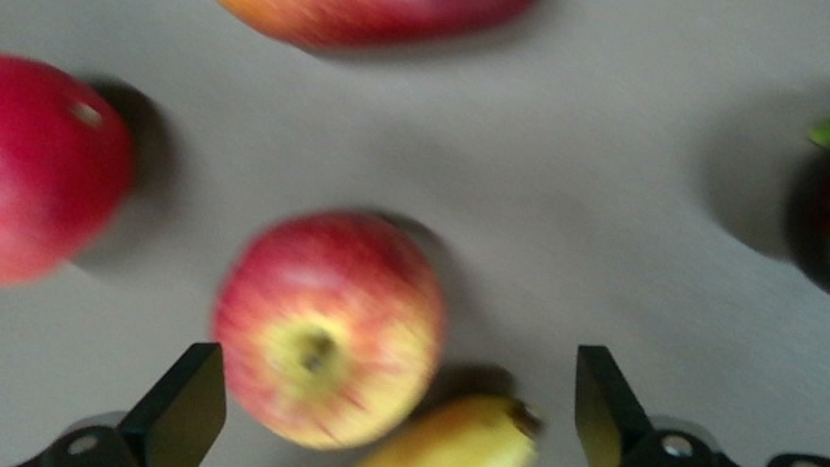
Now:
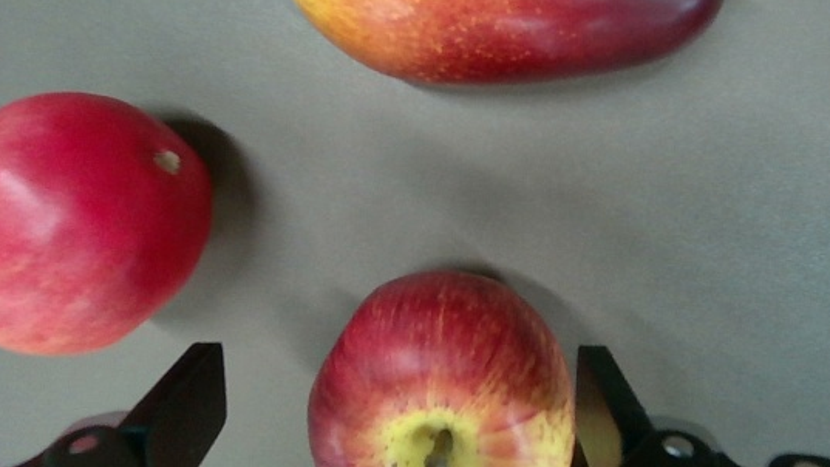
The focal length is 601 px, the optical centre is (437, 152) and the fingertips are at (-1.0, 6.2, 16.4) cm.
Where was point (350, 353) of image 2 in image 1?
[242, 272]
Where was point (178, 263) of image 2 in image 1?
[96, 203]
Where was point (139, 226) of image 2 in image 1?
[60, 169]
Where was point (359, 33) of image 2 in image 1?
[247, 2]
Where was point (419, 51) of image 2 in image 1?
[296, 18]
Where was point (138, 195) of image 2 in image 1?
[59, 143]
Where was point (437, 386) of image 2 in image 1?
[315, 298]
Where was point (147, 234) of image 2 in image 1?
[68, 176]
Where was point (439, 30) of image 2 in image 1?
[310, 0]
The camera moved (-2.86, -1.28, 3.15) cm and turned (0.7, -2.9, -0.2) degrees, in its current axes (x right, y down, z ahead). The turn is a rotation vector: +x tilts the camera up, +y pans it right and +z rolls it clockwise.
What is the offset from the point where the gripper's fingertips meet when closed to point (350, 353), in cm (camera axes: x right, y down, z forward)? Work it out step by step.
Same point in image 1: (242, 272)
Lens distortion: small
With the camera's turn undone = (242, 272) rotated by (-0.7, 2.9, 0.2) degrees = (274, 277)
Parallax in x = 274 − 350 = -76 px
Pixels from centre = 274 − 437 = -163 px
Depth = (focal length × move right − pixels from centre × move ahead) / parallax = (601 × (-2.86) − (-163) × 3.15) / (-76) = (-1718.86 − (-513.45)) / (-76) = -1205.41 / (-76) = 15.9 cm
Right of the camera = (x − centre x) × depth / focal length = (350 − 437) × 15.9 / 601 = -2.3 cm
Down from the camera = (y − centre y) × depth / focal length = (353 − 152) × 15.9 / 601 = 5.3 cm
From the fingertips = (right, down, depth) − fingertips = (-2.3, 5.3, 15.9) − (-1.0, 6.2, 16.4) = (-1.3, -0.9, -0.5) cm
If I closed now, would that point be between the fingertips? yes
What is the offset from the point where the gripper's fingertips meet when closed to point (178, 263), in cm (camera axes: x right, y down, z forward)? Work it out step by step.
Same point in image 1: (96, 203)
Lens distortion: small
With the camera's turn undone = (96, 203) rotated by (-0.7, 2.9, 0.2) degrees = (135, 208)
Parallax in y = 208 − 263 = -55 px
Pixels from centre = 208 − 152 = 56 px
Depth = (focal length × move down − pixels from centre × move ahead) / parallax = (601 × (-1.28) − 56 × 3.15) / (-55) = (-769.28 − 176.4) / (-55) = -945.68 / (-55) = 17.2 cm
Right of the camera = (x − centre x) × depth / focal length = (178 − 437) × 17.2 / 601 = -7.4 cm
Down from the camera = (y − centre y) × depth / focal length = (263 − 152) × 17.2 / 601 = 3.2 cm
From the fingertips = (right, down, depth) − fingertips = (-7.4, 3.2, 17.2) − (-1.0, 6.2, 16.4) = (-6.4, -3.0, 0.8) cm
If I closed now, would that point be between the fingertips? no
